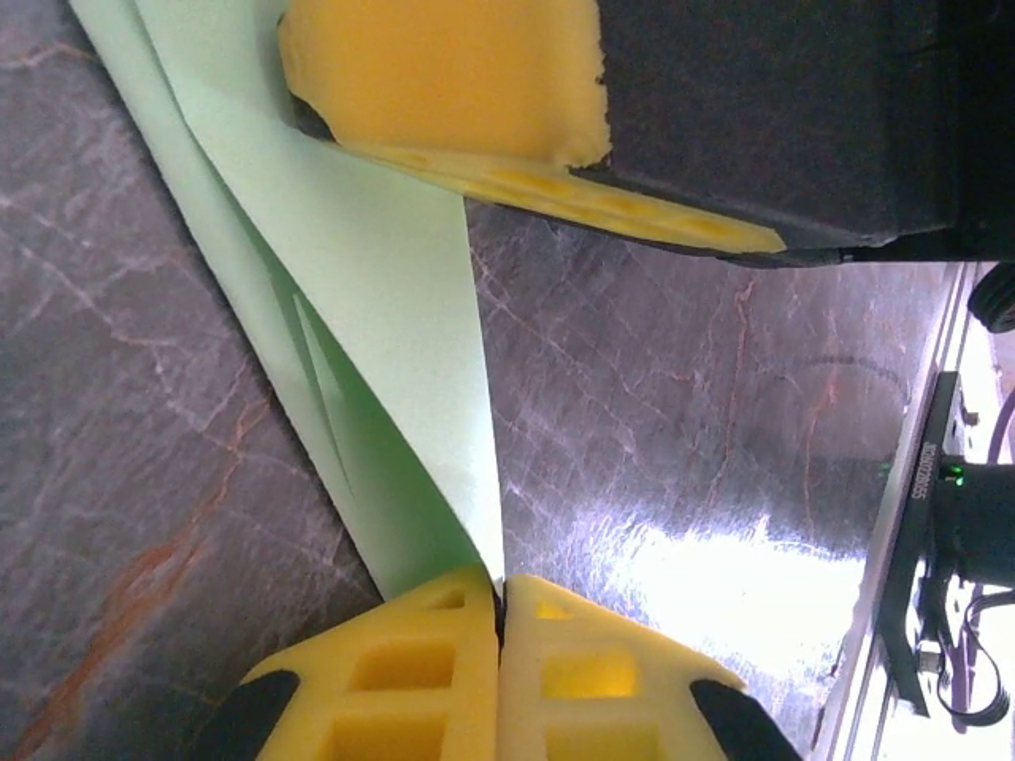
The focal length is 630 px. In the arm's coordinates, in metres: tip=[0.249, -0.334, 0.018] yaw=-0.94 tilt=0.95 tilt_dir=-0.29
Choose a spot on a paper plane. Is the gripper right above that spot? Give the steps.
Paper plane: at (381, 317)
Going straight down, the gripper lands at: (468, 602)
Error right in the picture ≈ -0.020 m
Error up in the picture ≈ 0.043 m
Picture right, in the arm's axes = (cos(yaw), sin(yaw)) = (cos(-0.94), sin(-0.94)) = (0.590, -0.808)
Picture up, in the arm's axes = (-sin(yaw), cos(yaw)) = (0.808, 0.590)
Move = error right · picture right + error up · picture up = -0.020 · (0.590, -0.808) + 0.043 · (0.808, 0.590) = (0.023, 0.042) m
New position = tip + move = (0.249, -0.334) + (0.023, 0.042) = (0.272, -0.292) m
Length of the move = √(0.023² + 0.042²) = 0.048 m
Lined up (within 0.02 m)? 0.048 ≥ 0.02, so no
